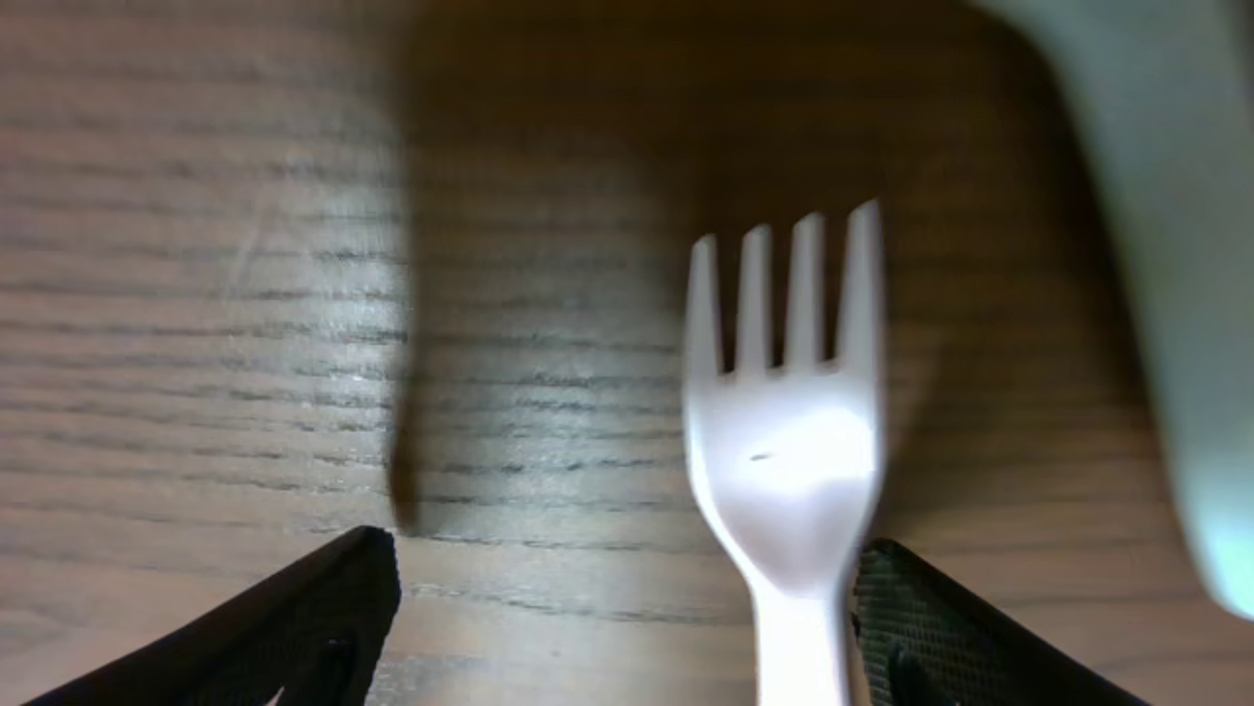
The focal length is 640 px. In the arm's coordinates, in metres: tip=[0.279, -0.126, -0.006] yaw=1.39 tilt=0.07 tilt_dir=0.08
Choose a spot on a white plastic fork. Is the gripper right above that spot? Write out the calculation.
White plastic fork: at (780, 424)
Going straight down, the gripper lands at: (619, 545)
Gap right in the image ~ 0.022 m
Gap up in the image ~ 0.026 m
Image right, in the arm's axes = (cos(yaw), sin(yaw)) = (cos(1.39), sin(1.39)) = (0.180, 0.984)
Image up, in the arm's axes = (-sin(yaw), cos(yaw)) = (-0.984, 0.180)
Move = gap right * image right + gap up * image up = 0.022 * (0.180, 0.984) + 0.026 * (-0.984, 0.180) = (-0.022, 0.026) m
Target = tip + move = (0.279, -0.126) + (-0.022, 0.026) = (0.257, -0.100) m
Distance to move = sqrt((-0.022)**2 + 0.026**2) = 0.034 m
Lined up (within 0.02 m)? 0.034 >= 0.02, so no
